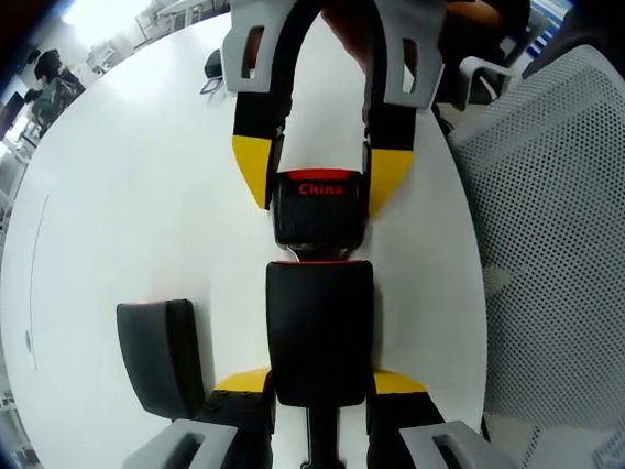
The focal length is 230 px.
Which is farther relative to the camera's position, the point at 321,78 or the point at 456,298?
the point at 321,78

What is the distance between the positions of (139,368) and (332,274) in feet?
0.42

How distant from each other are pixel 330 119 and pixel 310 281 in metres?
0.13

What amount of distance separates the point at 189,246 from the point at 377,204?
12.4cm

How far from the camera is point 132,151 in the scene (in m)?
0.18

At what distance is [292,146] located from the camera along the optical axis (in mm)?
163

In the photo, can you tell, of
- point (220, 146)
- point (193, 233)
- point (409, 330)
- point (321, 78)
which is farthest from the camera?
point (321, 78)

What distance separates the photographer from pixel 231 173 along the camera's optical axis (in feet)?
0.52

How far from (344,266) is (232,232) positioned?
0.261 feet

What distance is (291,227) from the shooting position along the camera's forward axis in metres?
0.12

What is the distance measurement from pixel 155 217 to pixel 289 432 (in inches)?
7.10

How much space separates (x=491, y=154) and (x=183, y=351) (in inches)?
9.92

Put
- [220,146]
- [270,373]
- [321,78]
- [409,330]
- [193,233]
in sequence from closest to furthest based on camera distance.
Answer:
1. [270,373]
2. [409,330]
3. [193,233]
4. [220,146]
5. [321,78]

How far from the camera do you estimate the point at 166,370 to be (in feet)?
0.31

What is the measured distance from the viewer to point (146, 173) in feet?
0.55

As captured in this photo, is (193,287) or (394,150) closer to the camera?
(394,150)

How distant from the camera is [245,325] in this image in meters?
0.13

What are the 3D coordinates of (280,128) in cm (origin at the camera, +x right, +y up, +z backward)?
(-1.7, 5.5, -11.1)

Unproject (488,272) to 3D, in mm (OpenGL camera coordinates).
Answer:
(140, -27, -146)

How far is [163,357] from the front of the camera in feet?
0.32

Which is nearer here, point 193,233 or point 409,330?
point 409,330

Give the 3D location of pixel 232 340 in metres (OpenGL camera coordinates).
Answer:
(-0.049, -0.063, -0.124)

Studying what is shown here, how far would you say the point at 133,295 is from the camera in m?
0.14
